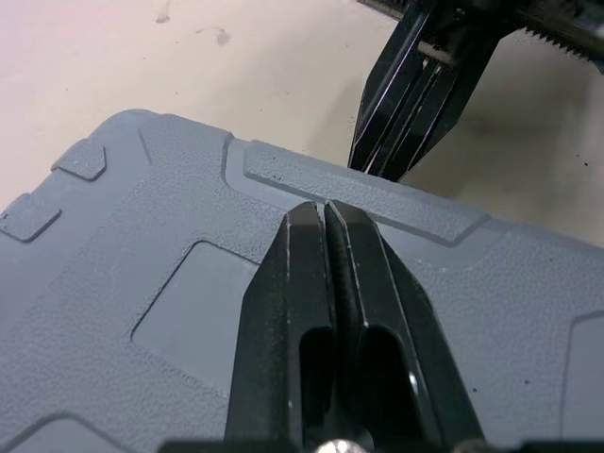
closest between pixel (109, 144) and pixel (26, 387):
pixel (26, 387)
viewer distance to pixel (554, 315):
0.086 metres
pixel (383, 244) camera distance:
0.073 metres
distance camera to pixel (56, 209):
0.111 metres
